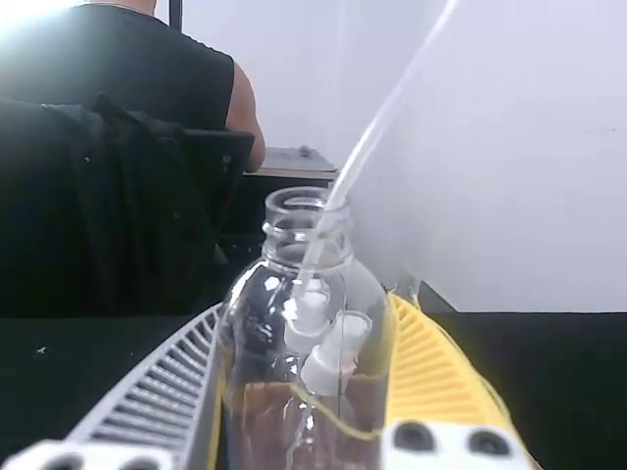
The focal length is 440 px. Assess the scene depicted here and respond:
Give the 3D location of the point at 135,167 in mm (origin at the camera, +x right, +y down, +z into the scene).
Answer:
(-213, -78, 572)

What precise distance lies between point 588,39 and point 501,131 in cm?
29.0

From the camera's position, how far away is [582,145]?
91.2cm

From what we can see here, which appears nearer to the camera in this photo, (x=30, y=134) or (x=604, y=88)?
(x=30, y=134)

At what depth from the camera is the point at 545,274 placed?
0.998m

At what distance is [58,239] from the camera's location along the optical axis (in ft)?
1.872

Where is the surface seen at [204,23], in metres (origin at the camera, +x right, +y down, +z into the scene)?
(-0.446, -0.939, 2.040)

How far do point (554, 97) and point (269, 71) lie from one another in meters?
1.426

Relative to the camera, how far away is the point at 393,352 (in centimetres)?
11.3

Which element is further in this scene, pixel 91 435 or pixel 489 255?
pixel 489 255

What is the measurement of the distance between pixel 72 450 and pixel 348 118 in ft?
6.821

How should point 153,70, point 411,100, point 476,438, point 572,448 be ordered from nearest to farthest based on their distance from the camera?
point 476,438 → point 572,448 → point 153,70 → point 411,100

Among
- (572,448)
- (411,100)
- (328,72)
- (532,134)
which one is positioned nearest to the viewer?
(572,448)

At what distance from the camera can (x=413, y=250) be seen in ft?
5.118

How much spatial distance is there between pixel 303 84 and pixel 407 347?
7.119 feet

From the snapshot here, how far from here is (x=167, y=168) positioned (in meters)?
0.594

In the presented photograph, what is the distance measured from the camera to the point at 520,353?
476mm

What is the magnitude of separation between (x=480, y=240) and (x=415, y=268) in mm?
364

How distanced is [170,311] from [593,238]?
80.8 cm

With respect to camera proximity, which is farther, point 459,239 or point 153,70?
point 459,239

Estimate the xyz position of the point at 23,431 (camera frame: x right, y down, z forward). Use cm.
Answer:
(-18.3, 13.3, 29.2)

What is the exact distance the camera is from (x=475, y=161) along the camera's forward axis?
1.243 metres

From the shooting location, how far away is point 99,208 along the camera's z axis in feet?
1.851
